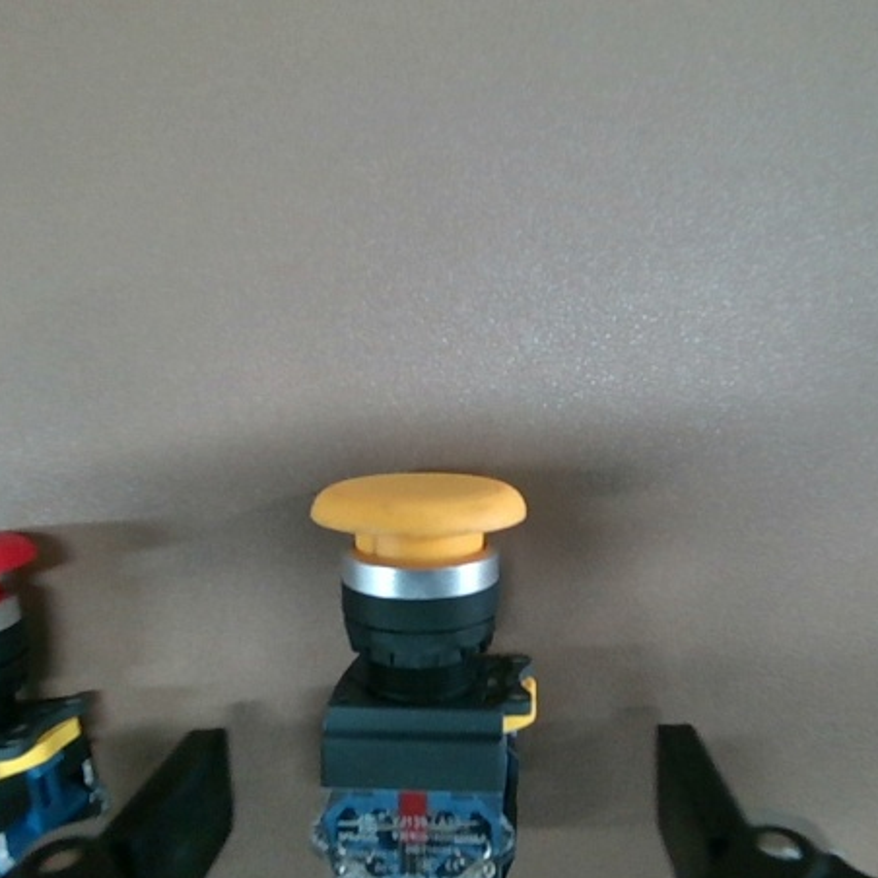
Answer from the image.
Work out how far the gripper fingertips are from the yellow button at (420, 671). 3.4cm
